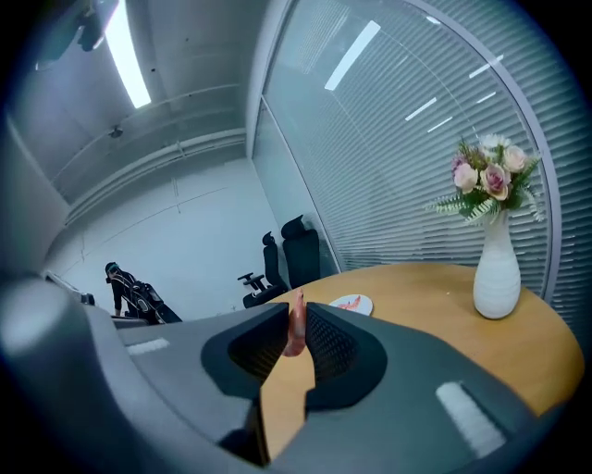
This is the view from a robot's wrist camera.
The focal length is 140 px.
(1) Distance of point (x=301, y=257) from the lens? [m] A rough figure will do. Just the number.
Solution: 1.19
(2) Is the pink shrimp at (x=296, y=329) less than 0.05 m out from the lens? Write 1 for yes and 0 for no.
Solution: 0
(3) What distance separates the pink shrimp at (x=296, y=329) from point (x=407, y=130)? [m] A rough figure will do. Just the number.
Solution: 0.61
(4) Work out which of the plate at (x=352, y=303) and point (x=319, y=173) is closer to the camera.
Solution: plate at (x=352, y=303)
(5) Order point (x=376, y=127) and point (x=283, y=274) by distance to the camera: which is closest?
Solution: point (x=376, y=127)
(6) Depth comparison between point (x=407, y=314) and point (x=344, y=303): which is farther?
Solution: point (x=344, y=303)
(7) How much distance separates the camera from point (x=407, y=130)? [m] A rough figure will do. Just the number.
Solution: 0.33
